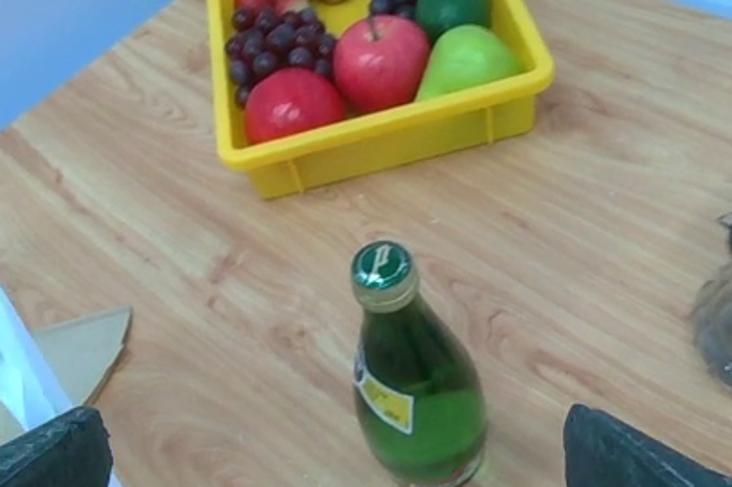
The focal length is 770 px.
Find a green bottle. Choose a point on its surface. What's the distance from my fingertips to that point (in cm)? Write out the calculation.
Where the fingertips would meet: at (306, 427), depth ≈ 14.9 cm
Green bottle: at (414, 383), depth ≈ 35.8 cm
Ahead = object depth − fingertip depth = 35.8 − 14.9 = 20.9 cm
Right of the fingertips ≈ 4.1 cm
Down from the fingertips ≈ 0.5 cm
Straight-line distance = √(ahead² + right² + down²) = √(20.9² + 4.1² + 0.5²) = 21.3 cm
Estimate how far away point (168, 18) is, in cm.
78.3
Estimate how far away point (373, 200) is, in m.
0.59
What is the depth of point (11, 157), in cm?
71.5
